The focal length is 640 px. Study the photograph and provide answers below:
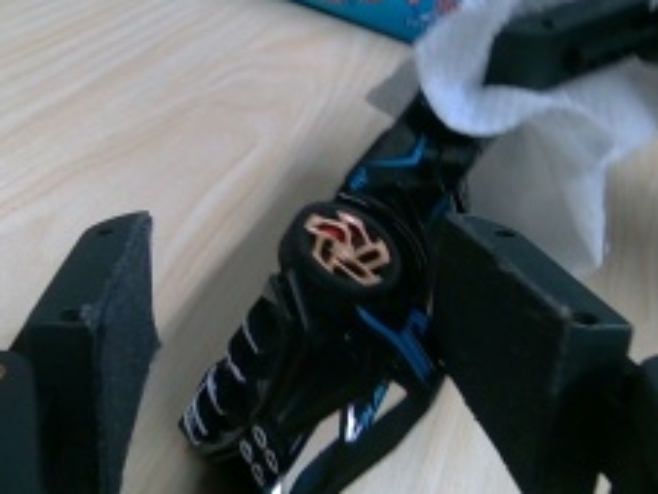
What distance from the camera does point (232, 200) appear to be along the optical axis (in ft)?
0.683

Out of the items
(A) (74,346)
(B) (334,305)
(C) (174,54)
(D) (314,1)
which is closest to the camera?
(A) (74,346)

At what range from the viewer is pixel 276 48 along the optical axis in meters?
0.284

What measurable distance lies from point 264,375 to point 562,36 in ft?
0.396

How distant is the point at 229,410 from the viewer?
10.2cm

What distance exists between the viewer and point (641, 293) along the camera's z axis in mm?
275

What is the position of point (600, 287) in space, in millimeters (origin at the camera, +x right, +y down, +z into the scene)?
(104, 16, 265)

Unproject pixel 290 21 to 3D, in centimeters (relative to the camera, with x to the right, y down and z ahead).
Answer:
(-1.9, -11.0, 30.6)

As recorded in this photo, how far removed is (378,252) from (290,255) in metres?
0.014

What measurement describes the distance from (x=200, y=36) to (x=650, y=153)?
257 millimetres

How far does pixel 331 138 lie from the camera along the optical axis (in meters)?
0.256

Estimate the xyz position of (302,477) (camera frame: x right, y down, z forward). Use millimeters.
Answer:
(-5, 43, 120)

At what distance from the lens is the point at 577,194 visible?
0.195 meters

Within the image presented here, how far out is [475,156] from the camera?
6.69 inches

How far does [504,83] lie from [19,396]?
0.147 metres

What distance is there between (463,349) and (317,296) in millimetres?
21

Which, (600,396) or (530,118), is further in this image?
(530,118)

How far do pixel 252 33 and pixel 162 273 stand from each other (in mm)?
151

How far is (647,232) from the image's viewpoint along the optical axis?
1.024 feet

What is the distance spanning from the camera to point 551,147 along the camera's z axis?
0.186 meters

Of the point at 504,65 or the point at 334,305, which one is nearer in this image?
the point at 334,305

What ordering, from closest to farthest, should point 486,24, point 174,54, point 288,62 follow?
point 486,24 → point 174,54 → point 288,62
